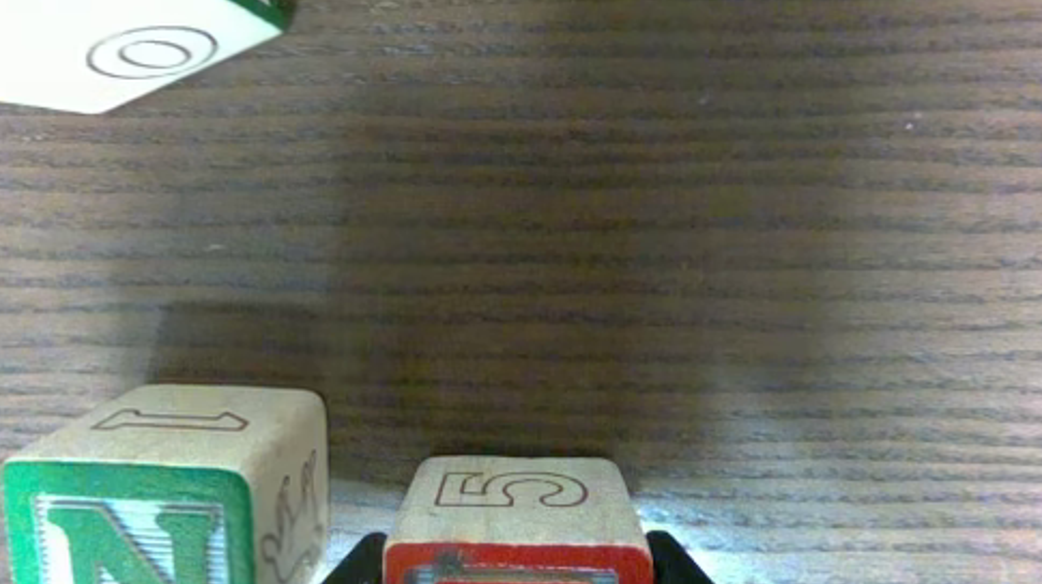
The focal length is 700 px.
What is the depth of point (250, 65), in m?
0.097
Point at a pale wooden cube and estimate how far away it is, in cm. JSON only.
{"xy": [166, 499], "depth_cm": 7.8}
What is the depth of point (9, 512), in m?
0.079
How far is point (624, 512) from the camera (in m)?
0.085
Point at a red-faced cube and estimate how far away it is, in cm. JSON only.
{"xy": [514, 555], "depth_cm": 7.4}
